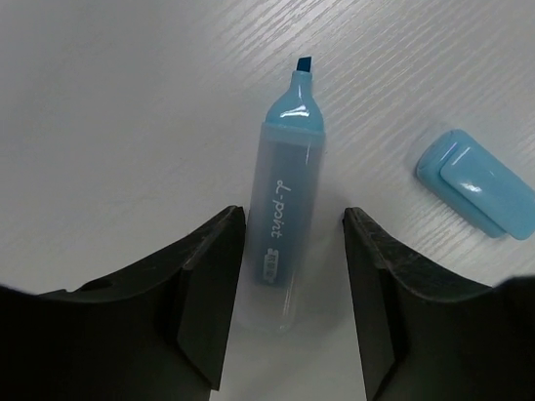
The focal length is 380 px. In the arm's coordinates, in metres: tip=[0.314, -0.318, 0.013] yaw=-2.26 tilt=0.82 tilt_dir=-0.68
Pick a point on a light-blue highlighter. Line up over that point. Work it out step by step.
Light-blue highlighter: pixel (285, 216)
Going straight down, the gripper lands at: (292, 214)
Error right in the picture ~ -0.001 m
Error up in the picture ~ 0.002 m
Picture right, in the arm's axes = (cos(yaw), sin(yaw)) = (cos(-2.26), sin(-2.26)) = (-0.636, -0.772)
Picture up, in the arm's axes = (-sin(yaw), cos(yaw)) = (0.772, -0.636)
Move = error right * picture right + error up * picture up = -0.001 * (-0.636, -0.772) + 0.002 * (0.772, -0.636) = (0.002, -0.001) m
Goal = tip + move = (0.314, -0.318) + (0.002, -0.001) = (0.316, -0.319) m
Length of the move = sqrt(0.002**2 + (-0.001)**2) = 0.002 m
Lined up already (within 0.02 m)? 0.002 < 0.02, so yes
